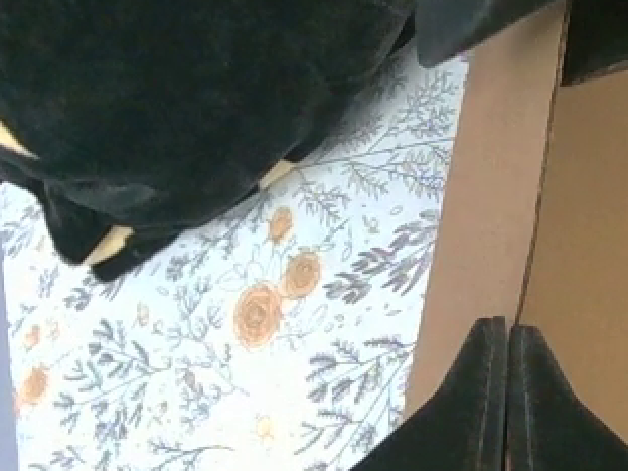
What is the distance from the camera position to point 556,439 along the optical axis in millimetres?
91

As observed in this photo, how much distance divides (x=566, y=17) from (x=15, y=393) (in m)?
0.59

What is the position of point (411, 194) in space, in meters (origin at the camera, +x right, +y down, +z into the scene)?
(0.054, -0.022, 0.470)

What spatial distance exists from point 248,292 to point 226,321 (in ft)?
0.08

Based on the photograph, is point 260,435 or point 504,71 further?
point 260,435

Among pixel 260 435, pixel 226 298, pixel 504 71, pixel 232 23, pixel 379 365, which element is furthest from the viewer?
pixel 226 298

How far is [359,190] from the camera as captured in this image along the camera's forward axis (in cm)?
49.8

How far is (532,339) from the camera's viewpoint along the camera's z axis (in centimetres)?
13.2

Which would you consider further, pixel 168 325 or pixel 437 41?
pixel 168 325

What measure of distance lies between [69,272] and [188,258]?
0.422 ft

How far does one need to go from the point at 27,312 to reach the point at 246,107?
332 mm

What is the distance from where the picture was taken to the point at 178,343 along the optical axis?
1.895ft

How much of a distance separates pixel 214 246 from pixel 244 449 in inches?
5.16

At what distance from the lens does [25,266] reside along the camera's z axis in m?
0.72

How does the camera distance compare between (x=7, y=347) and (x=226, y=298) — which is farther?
(x=7, y=347)

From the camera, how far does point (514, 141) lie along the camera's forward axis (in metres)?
0.18

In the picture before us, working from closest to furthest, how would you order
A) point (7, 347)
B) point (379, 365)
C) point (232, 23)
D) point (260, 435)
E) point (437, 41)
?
point (437, 41) → point (232, 23) → point (379, 365) → point (260, 435) → point (7, 347)

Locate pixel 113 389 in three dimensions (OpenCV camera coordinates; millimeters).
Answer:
(-125, 100, 611)

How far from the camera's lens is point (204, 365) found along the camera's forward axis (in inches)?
21.90

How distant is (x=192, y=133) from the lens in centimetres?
46.6

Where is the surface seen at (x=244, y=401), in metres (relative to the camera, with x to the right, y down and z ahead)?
(-0.037, 0.096, 0.524)

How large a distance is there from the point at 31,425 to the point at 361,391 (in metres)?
0.30

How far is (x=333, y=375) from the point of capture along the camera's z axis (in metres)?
0.48
